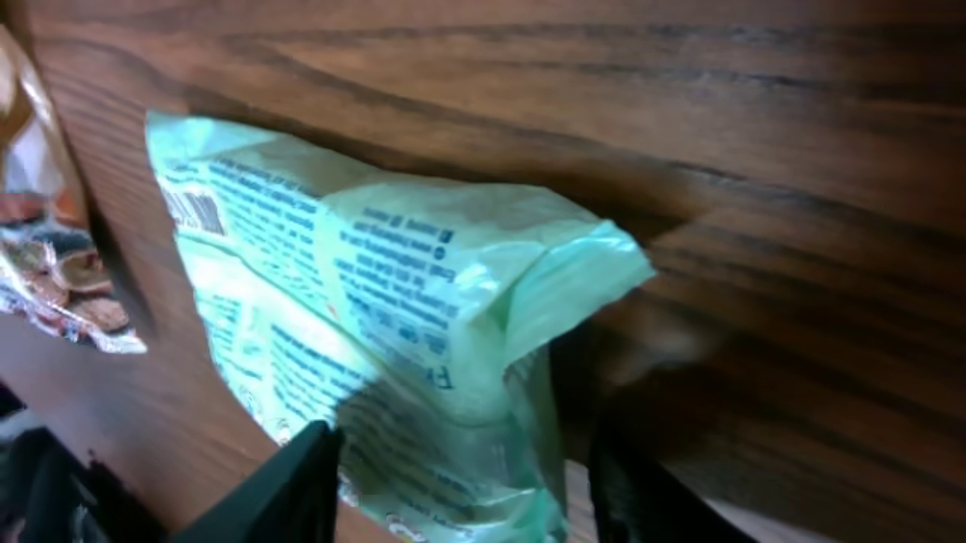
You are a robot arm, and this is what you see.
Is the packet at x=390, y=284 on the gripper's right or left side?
Left.
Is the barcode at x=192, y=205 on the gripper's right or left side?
Left.
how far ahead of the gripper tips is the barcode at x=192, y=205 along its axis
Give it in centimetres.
Roughly 3.4 centimetres.
